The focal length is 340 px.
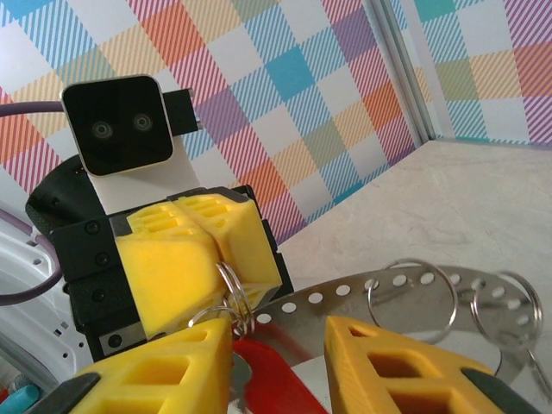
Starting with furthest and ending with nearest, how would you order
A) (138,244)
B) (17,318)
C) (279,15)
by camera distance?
1. (279,15)
2. (17,318)
3. (138,244)

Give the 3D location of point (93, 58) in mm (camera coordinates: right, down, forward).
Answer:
(-322, -271, 607)

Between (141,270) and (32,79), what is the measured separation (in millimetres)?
661

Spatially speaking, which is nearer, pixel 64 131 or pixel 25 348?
pixel 25 348

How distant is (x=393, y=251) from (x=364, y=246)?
2.36 inches

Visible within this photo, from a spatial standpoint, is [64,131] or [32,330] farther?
[64,131]

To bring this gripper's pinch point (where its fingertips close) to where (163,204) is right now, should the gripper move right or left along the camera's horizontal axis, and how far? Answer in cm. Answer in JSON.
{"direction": "left", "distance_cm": 4.6}

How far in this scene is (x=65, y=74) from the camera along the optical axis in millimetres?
600

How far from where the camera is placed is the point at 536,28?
51.7cm

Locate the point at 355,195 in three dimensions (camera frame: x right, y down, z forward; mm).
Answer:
(189, -29, 765)

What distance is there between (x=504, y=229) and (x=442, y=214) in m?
0.105

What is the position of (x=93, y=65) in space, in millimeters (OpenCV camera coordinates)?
(-324, -260, 610)

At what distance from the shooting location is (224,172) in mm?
733

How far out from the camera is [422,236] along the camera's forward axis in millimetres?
543

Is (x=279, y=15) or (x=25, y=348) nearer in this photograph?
(x=25, y=348)

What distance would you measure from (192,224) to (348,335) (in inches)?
2.34

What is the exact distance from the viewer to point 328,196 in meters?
0.830

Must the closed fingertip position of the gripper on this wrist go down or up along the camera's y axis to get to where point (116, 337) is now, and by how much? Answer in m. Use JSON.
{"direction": "down", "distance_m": 0.025}

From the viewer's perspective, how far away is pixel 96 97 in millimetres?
147

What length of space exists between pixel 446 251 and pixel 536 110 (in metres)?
0.325

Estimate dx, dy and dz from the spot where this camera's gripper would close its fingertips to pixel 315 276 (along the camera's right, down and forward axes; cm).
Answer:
(7.5, 8.5, 50.5)

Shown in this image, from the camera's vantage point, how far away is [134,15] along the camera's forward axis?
0.612 meters

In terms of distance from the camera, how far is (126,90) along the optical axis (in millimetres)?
153

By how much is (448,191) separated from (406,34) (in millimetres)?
378

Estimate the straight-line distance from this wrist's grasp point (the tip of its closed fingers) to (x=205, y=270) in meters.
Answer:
0.027

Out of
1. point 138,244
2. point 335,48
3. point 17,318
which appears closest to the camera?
point 138,244

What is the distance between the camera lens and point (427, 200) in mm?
617
